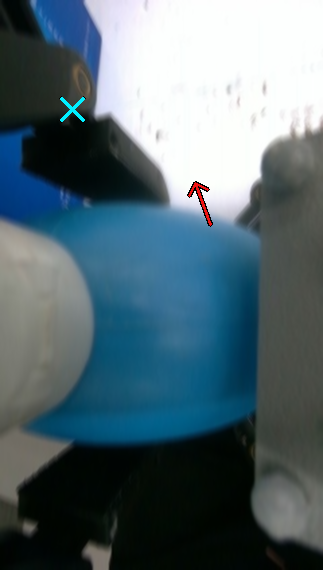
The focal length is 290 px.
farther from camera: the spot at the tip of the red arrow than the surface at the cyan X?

Yes.

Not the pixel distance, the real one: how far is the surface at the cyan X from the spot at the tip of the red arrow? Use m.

0.22

